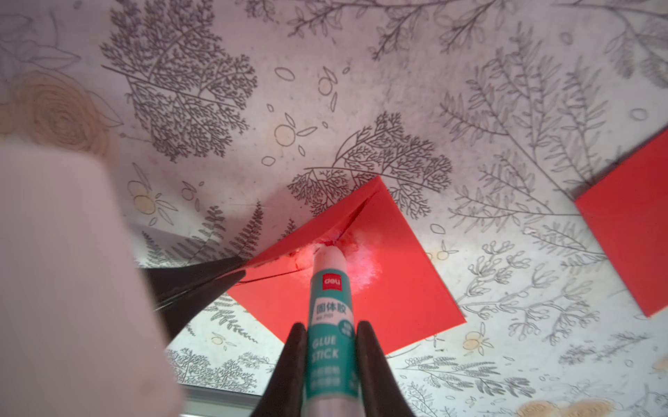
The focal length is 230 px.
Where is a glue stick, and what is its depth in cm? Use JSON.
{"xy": [332, 379], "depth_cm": 6.9}
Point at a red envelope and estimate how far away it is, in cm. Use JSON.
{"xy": [402, 297], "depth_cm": 14.3}
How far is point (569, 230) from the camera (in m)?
0.127
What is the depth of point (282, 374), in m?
0.069
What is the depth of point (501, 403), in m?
0.195
